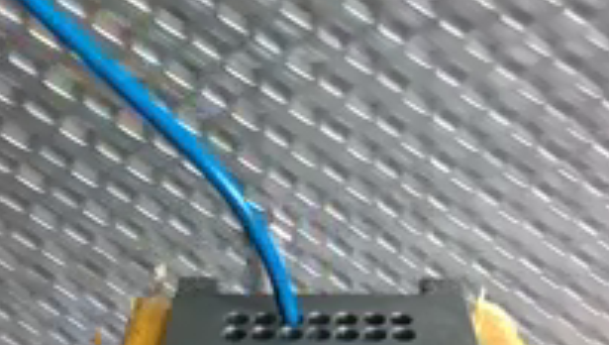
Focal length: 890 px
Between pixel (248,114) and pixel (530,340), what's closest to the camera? Pixel (248,114).
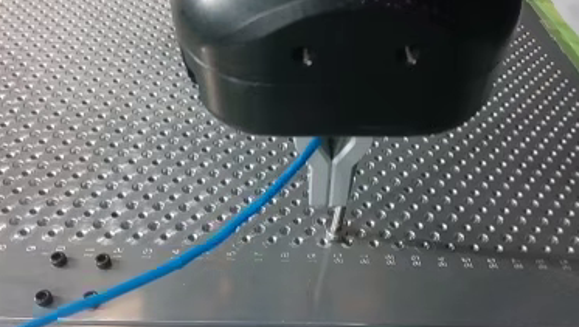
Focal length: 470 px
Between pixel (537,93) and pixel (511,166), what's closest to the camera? Pixel (511,166).
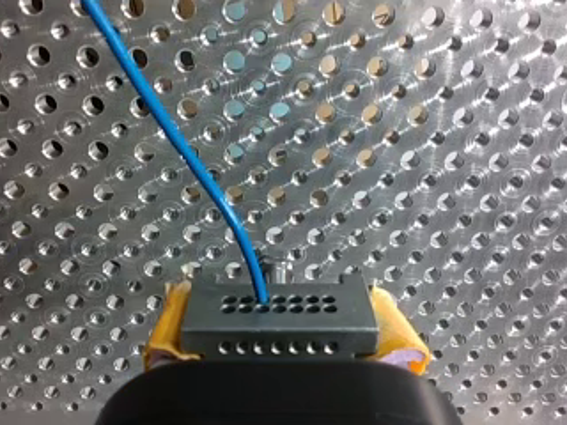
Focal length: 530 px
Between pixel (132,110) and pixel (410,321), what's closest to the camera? Pixel (132,110).
